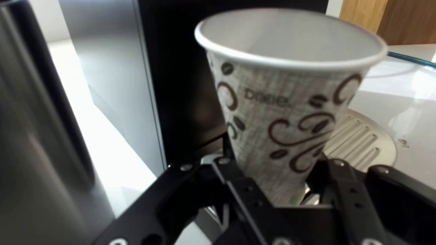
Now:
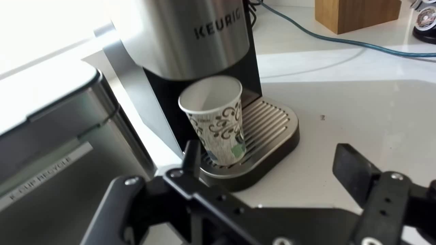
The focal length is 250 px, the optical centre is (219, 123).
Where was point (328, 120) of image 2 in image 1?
[416, 148]
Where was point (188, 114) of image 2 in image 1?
[239, 61]
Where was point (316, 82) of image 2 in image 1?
[369, 91]
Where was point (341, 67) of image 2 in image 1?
[396, 80]
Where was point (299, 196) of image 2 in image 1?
out of view
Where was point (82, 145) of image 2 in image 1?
out of view
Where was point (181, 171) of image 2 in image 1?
on the gripper
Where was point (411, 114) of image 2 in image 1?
out of view
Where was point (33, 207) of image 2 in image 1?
out of view
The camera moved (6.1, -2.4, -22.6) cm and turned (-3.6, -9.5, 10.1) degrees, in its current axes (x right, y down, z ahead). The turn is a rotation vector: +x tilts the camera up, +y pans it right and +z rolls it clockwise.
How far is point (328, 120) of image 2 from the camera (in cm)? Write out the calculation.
In image 1: (416, 148)
Lens distortion: small
With the camera's turn undone = (416, 148) rotated by (3.6, 9.5, -10.1) degrees = (494, 90)
Disparity in x = 494 - 328 = 166 px
Pixels from centre = 494 - 219 = 275 px
Depth = (focal length × move right - pixels from centre × move ahead) / disparity = (250 × 6.1 - 275 × (-22.6)) / 166 = (1525 - (-6215)) / 166 = 7740 / 166 = 46.6 cm
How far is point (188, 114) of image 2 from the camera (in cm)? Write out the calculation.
In image 1: (239, 61)
Lens distortion: small
With the camera's turn undone = (239, 61) rotated by (3.6, 9.5, -10.1) degrees = (269, 36)
Disparity in x = 269 - 188 = 81 px
Pixels from centre = 269 - 219 = 50 px
Depth = (focal length × move right - pixels from centre × move ahead) / disparity = (250 × 6.1 - 50 × (-22.6)) / 81 = (1525 - (-1130)) / 81 = 2655 / 81 = 32.8 cm
